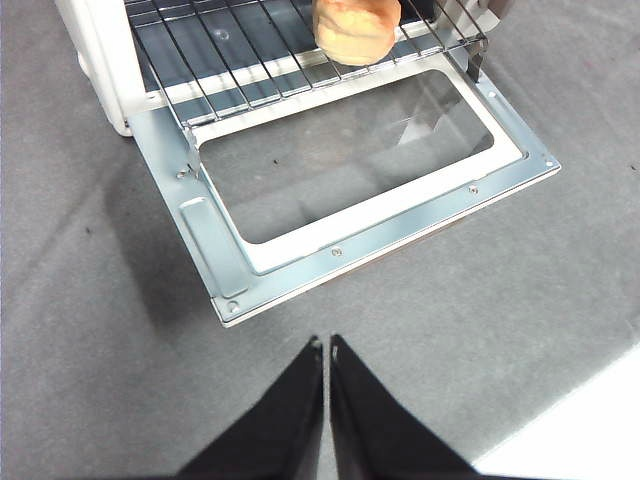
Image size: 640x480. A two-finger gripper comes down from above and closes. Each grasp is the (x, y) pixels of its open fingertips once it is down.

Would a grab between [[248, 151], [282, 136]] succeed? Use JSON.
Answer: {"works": false, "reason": "misses"}

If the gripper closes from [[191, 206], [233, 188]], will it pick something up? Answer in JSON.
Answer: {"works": false, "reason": "misses"}

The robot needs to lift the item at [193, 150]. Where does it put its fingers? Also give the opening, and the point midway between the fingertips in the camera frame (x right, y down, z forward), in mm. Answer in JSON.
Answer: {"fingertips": [[169, 156], [208, 141]], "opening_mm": 28, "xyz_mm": [-92, -61, 304]}

